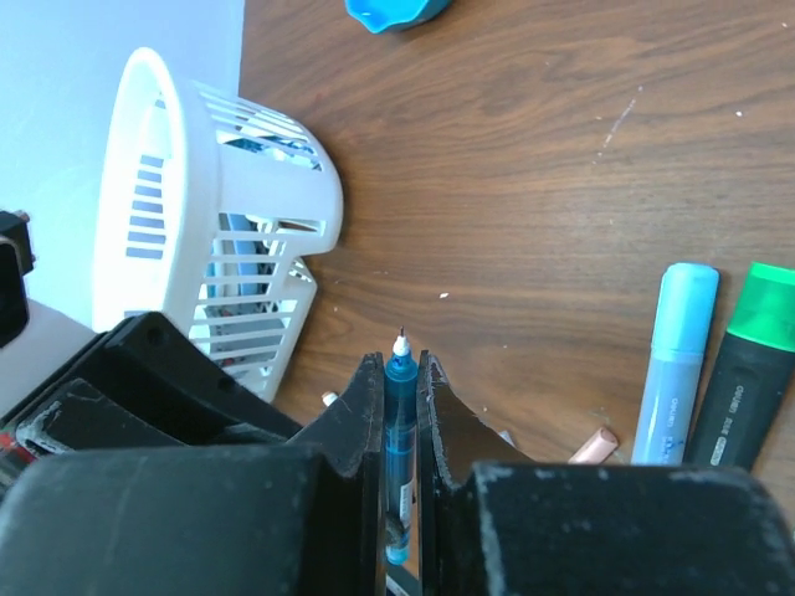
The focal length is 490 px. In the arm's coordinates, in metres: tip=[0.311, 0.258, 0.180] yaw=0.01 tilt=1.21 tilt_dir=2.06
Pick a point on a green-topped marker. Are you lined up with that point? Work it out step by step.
Green-topped marker: pixel (754, 363)
Spot straight below the gripper: (648, 360)
Error right in the image: about 0.051 m
Error up in the image: about -0.001 m
Image right, in the arm's axes = (cos(yaw), sin(yaw)) = (cos(0.01), sin(0.01)) = (1.000, 0.010)
Image up, in the arm's axes = (-sin(yaw), cos(yaw)) = (-0.010, 1.000)
Move = error right * image right + error up * image up = 0.051 * (1.000, 0.010) + (-0.001) * (-0.010, 1.000) = (0.051, 0.000) m
Goal = tip + move = (0.311, 0.258) + (0.051, 0.000) = (0.362, 0.258) m
Length of the move = sqrt(0.051^2 + 0.000^2) = 0.051 m
Lined up (within 0.02 m)? 0.051 >= 0.02, so no
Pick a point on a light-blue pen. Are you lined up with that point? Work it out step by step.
Light-blue pen: pixel (688, 288)
Spot straight below the gripper: (648, 360)
Error right in the image: about 0.029 m
Error up in the image: about 0.033 m
Image right, in the arm's axes = (cos(yaw), sin(yaw)) = (cos(0.01), sin(0.01)) = (1.000, 0.010)
Image up, in the arm's axes = (-sin(yaw), cos(yaw)) = (-0.010, 1.000)
Move = error right * image right + error up * image up = 0.029 * (1.000, 0.010) + 0.033 * (-0.010, 1.000) = (0.029, 0.033) m
Goal = tip + move = (0.311, 0.258) + (0.029, 0.033) = (0.340, 0.291) m
Length of the move = sqrt(0.029^2 + 0.033^2) = 0.044 m
Lined up (within 0.02 m)? 0.044 >= 0.02, so no
